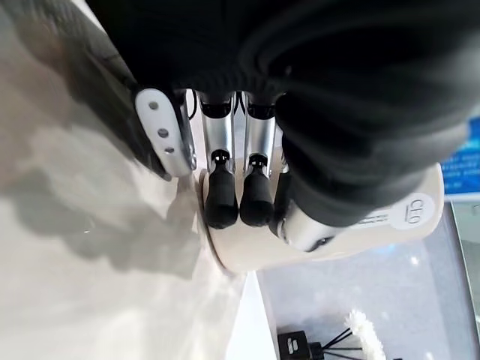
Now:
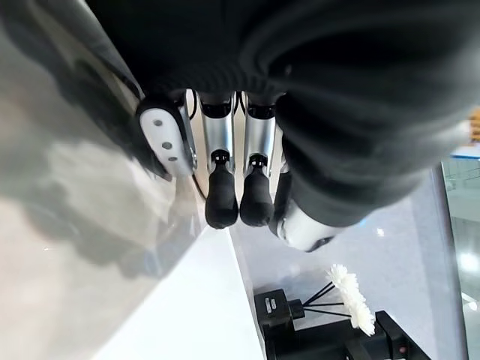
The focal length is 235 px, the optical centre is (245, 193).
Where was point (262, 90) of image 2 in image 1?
on the gripper
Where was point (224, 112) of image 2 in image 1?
on the gripper
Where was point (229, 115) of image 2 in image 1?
on the gripper
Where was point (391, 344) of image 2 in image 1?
out of view
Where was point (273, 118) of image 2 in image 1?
on the gripper
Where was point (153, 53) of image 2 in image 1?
on the gripper
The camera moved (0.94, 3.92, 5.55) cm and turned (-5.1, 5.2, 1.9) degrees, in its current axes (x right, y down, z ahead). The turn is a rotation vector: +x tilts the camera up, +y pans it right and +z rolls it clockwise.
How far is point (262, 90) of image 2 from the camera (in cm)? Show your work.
Same point in image 1: it moves with the camera, so can't triangulate
Depth by eye ≈ 7.3 cm
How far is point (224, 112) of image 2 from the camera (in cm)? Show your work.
Same point in image 1: it moves with the camera, so can't triangulate
Depth by eye ≈ 12.1 cm
